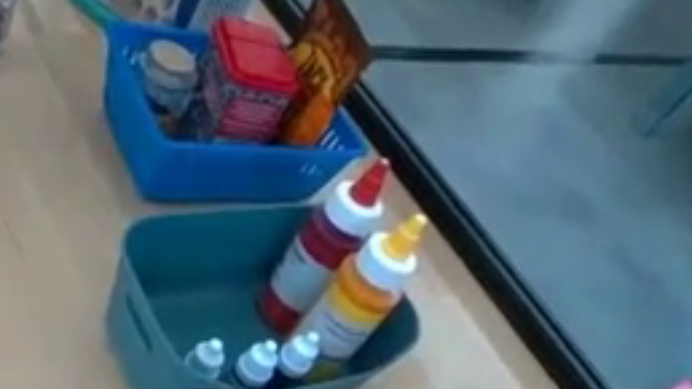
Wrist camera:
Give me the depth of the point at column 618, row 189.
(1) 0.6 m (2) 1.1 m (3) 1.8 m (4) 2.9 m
(4) 2.9 m
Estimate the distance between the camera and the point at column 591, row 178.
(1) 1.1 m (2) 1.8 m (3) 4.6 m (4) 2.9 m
(4) 2.9 m
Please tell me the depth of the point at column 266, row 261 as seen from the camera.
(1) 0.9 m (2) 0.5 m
(2) 0.5 m
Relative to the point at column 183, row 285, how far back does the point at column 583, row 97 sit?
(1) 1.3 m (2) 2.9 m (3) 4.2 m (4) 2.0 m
(2) 2.9 m
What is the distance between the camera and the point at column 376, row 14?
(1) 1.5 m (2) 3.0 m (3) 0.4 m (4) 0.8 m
(2) 3.0 m
